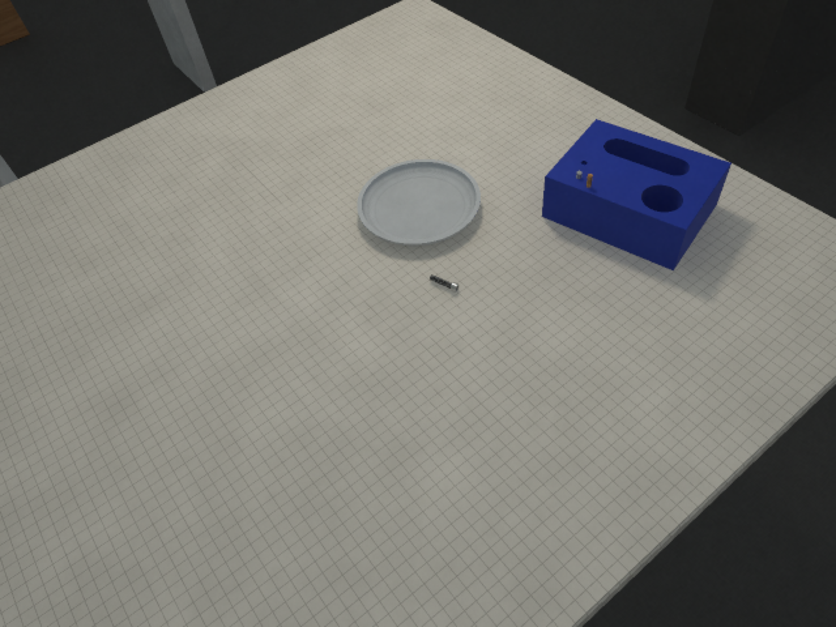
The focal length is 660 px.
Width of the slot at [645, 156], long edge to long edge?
27 mm
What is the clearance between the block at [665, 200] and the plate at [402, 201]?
66 mm
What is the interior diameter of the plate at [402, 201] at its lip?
126 mm
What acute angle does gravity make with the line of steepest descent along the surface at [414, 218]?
90 degrees
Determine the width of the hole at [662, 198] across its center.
38 mm
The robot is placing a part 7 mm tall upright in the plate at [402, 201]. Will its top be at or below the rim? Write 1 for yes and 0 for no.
1
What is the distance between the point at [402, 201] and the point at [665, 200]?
276 mm
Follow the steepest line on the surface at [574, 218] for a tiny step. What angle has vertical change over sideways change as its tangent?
90 degrees
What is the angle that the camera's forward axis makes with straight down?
39 degrees
